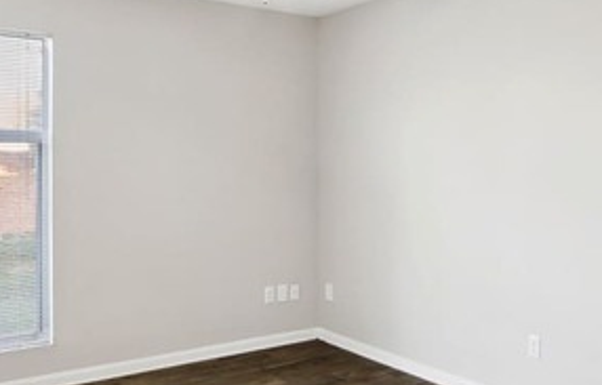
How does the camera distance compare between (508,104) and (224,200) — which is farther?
(224,200)

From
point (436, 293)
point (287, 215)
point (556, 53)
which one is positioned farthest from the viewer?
point (287, 215)

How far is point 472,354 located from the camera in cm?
382

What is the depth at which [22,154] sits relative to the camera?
13.8ft

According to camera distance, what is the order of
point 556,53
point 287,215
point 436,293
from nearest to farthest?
1. point 556,53
2. point 436,293
3. point 287,215

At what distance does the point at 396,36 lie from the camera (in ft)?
14.2

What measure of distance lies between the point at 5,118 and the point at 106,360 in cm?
158

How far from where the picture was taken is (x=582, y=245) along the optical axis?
10.3ft

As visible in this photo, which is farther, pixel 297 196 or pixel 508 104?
pixel 297 196

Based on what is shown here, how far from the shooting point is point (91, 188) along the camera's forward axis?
4320 mm

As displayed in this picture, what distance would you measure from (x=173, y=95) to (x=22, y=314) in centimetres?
159

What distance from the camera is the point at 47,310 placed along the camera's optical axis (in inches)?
168

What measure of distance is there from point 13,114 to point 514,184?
292 centimetres

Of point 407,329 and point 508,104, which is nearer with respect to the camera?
point 508,104

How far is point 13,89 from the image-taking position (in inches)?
164

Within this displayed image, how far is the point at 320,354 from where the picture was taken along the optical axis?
476 centimetres

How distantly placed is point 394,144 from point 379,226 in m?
0.58

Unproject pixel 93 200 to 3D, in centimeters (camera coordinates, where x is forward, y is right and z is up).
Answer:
(433, -124, -4)

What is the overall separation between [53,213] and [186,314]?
1074mm

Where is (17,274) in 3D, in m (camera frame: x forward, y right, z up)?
(4.23, -1.63, -0.47)

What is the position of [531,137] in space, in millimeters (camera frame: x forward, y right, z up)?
(3388, 1221, 288)

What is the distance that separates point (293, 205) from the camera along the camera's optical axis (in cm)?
507

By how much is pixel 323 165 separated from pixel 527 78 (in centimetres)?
203
